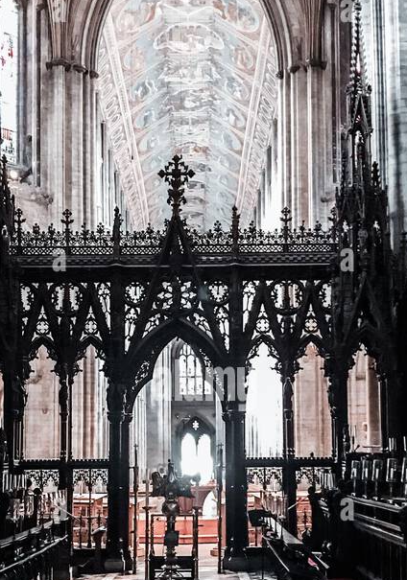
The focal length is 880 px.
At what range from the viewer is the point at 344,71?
26.3 m

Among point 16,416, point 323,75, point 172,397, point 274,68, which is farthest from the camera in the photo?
point 172,397

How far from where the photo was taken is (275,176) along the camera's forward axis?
35.0m

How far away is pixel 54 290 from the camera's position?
14.4 metres

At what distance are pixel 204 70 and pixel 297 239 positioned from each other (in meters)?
26.5

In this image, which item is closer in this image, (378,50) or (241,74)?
(378,50)

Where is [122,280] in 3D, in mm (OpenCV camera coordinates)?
(-1311, -131, 14411)

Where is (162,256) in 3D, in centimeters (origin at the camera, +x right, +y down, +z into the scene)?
(-66, -51, 1447)

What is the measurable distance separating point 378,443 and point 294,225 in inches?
517

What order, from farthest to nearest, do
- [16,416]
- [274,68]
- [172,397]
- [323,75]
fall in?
[172,397], [274,68], [323,75], [16,416]

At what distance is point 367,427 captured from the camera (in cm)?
1993

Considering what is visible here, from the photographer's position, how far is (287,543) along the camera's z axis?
8.13m

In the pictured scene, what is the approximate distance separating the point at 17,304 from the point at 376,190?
592 cm

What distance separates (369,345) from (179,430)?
39.3 m

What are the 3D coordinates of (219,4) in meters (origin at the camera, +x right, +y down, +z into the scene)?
(0.59, -10.41, 34.64)

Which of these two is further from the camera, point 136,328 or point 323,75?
point 323,75

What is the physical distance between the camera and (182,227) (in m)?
14.5

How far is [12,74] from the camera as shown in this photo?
25.2 m

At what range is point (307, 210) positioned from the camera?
84.3 ft

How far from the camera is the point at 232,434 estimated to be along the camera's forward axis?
14232mm

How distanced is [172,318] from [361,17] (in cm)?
666

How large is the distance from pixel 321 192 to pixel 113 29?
12.7 metres

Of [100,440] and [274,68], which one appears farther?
[274,68]
